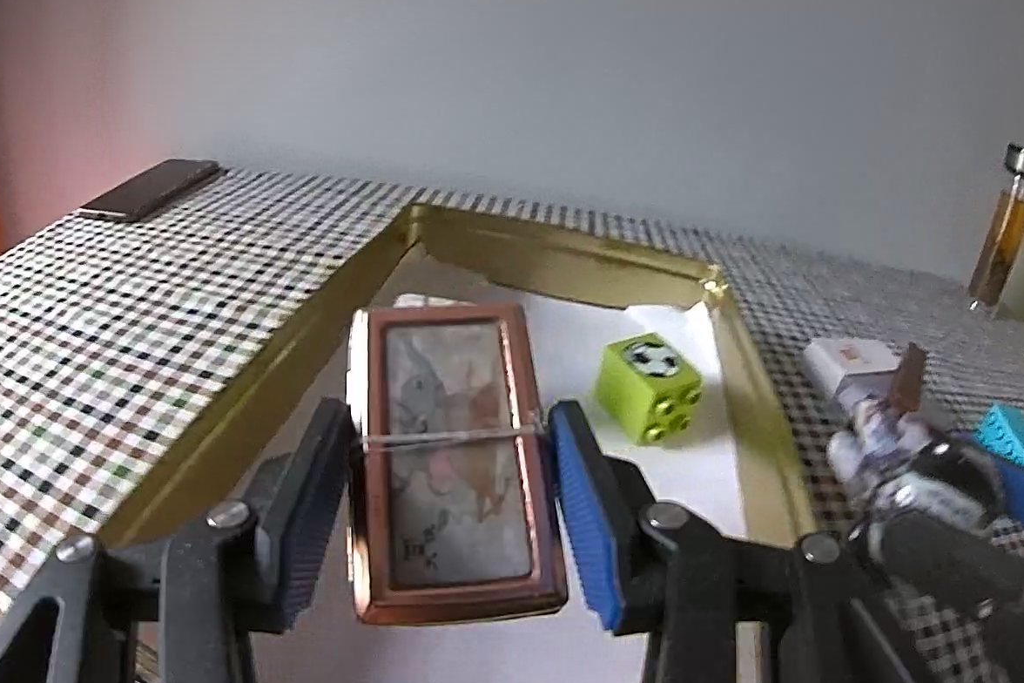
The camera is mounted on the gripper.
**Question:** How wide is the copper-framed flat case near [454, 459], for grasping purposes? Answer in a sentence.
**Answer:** A grasp on the copper-framed flat case near [454, 459] requires a jaw opening of about 37 mm.

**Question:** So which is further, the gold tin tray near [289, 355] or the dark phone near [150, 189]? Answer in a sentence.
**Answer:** Comparing the dark phone near [150, 189] and the gold tin tray near [289, 355], the more distant object is the dark phone.

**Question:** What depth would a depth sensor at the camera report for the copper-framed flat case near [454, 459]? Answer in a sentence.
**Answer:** From the lens, the copper-framed flat case near [454, 459] is about 104 mm away.

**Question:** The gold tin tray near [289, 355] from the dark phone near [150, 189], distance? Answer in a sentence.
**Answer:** Taking depth into account, the gold tin tray near [289, 355] and the dark phone near [150, 189] are 342 mm apart.

